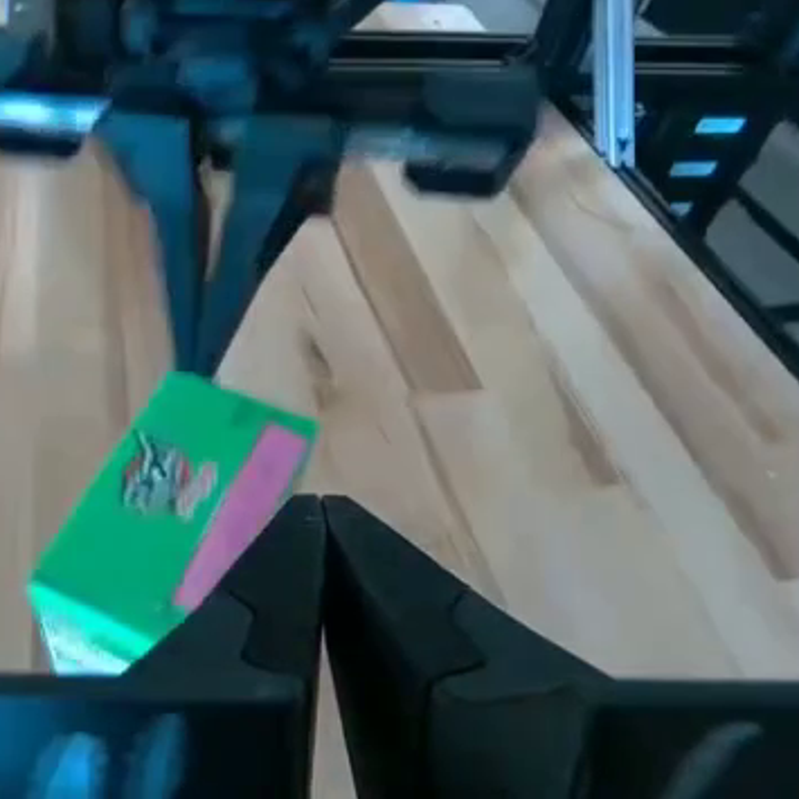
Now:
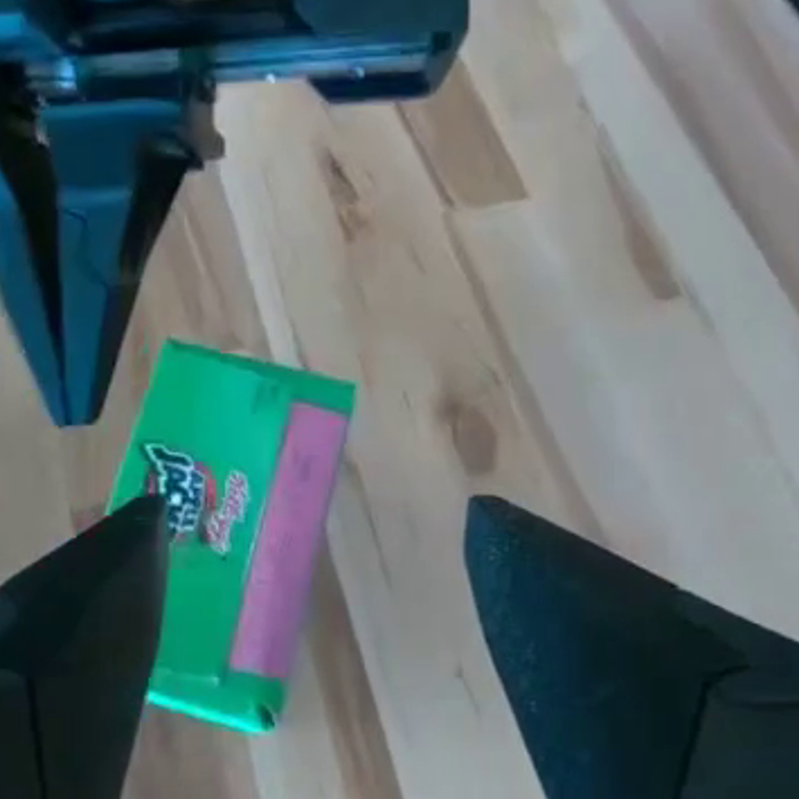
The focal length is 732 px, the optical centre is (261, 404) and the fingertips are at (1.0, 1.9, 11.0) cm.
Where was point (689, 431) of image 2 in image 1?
[630, 600]
